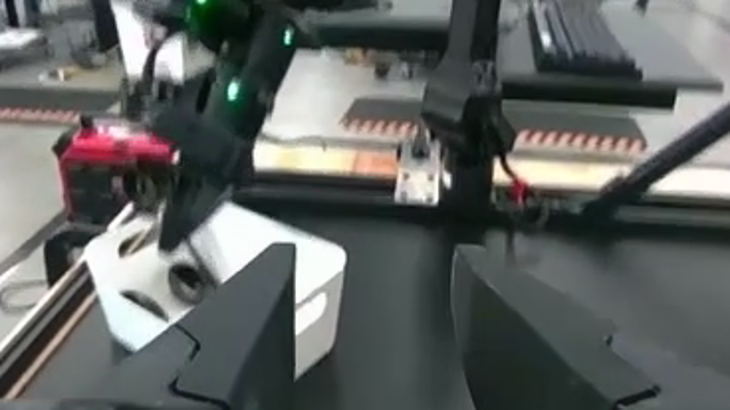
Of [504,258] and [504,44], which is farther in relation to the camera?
[504,44]

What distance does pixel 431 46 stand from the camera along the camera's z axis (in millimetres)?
1035

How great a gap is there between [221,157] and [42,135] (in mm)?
2963

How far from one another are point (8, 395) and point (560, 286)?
491mm

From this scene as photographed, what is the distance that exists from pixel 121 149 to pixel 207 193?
1.70 metres

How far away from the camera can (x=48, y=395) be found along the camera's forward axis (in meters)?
0.49

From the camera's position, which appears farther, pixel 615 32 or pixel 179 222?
pixel 615 32

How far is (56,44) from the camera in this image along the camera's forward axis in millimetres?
4240

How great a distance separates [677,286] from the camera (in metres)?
0.64

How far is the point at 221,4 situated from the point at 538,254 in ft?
1.36

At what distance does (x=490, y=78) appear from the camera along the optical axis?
2.196 ft

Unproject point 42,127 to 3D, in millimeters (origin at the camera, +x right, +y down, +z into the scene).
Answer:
(-1635, -390, 3115)

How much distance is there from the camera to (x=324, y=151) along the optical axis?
88.8 centimetres

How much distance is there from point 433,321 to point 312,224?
0.670 ft

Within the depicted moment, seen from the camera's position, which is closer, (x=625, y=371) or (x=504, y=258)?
(x=625, y=371)

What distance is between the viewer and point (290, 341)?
0.09 m

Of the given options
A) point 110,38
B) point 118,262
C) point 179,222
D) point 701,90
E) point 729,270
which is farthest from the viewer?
point 110,38

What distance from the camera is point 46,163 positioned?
2760 millimetres

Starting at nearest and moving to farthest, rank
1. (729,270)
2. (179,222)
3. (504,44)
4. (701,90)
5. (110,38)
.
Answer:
(179,222)
(729,270)
(701,90)
(504,44)
(110,38)

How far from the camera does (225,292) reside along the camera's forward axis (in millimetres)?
83

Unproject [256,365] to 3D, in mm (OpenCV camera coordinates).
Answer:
(-12, 17, 69)

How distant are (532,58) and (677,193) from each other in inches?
16.59

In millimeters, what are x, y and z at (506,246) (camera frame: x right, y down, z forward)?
(148, 43, 695)
